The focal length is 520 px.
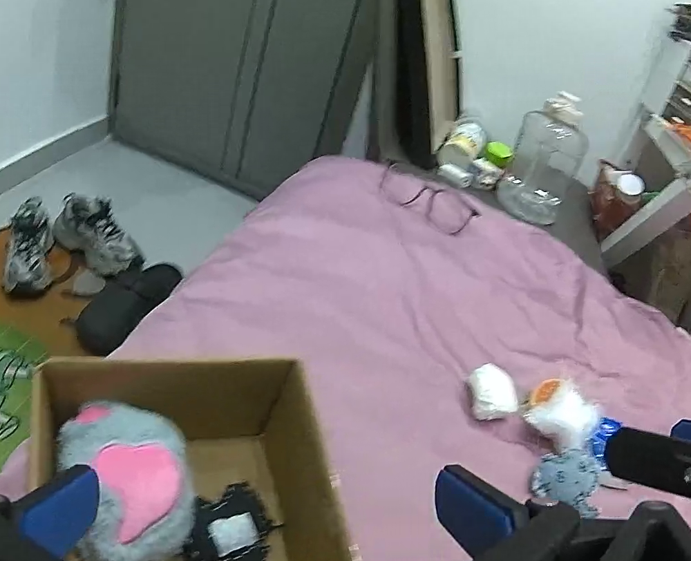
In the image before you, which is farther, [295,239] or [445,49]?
[445,49]

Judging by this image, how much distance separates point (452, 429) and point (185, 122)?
131.4 cm

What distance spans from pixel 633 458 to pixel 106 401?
0.903ft

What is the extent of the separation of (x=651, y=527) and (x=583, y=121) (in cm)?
117.3

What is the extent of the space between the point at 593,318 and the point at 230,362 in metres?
0.502

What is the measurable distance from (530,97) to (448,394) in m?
0.891

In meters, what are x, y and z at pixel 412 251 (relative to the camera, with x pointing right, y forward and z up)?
(0.076, 0.584, 0.033)

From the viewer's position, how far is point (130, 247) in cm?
106.4

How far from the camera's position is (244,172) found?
1.467m

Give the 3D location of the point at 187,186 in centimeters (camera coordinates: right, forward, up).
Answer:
(-45.6, 145.2, 28.6)

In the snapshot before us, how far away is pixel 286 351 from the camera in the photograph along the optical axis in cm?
43.3

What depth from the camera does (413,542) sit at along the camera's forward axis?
0.334 m

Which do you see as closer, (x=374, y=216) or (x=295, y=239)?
(x=295, y=239)

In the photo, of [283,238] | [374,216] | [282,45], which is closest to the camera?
[283,238]

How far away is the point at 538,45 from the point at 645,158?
1.087ft

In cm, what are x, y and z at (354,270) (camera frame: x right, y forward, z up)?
(0.9, 53.9, 1.1)

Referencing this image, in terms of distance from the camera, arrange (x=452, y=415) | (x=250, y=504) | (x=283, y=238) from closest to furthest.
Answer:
(x=250, y=504)
(x=452, y=415)
(x=283, y=238)

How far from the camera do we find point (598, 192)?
954 millimetres

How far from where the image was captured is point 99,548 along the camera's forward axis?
206 mm

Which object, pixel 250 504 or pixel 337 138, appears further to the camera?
pixel 337 138

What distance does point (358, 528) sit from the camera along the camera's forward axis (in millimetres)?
332

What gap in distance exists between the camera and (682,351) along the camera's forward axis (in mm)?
618

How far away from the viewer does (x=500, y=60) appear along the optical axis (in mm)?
1066
